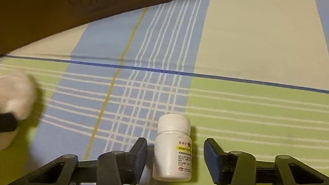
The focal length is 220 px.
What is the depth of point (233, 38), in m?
0.225
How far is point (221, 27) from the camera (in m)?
0.235
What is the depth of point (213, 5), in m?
0.254
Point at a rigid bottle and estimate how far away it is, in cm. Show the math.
Position in the image: (173, 153)
Edges: (172, 182), (173, 113)
Size in the image = √((173 − 172)² + (182 − 113)²) = 69 px
Physical size ≈ 4.4 cm
Depth = focal length × physical size ÷ size in the image = 220 × 4.4 ÷ 69 = 14.0 cm
